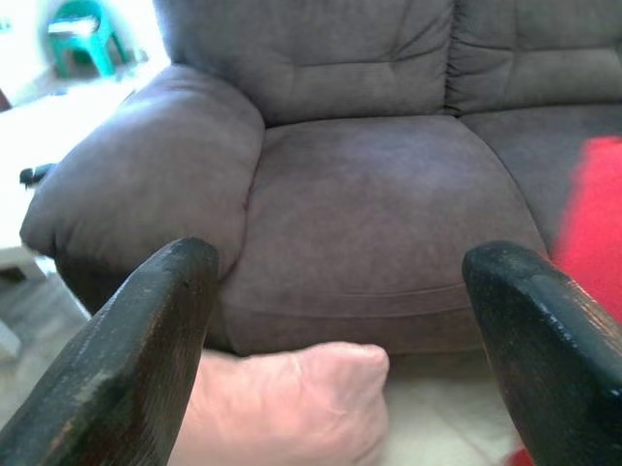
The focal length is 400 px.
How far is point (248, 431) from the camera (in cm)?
54.0
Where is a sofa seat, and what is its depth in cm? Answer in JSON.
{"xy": [528, 157], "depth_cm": 71.5}
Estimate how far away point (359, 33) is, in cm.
84.6
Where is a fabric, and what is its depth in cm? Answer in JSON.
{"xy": [370, 208], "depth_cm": 60.5}
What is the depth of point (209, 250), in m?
0.098
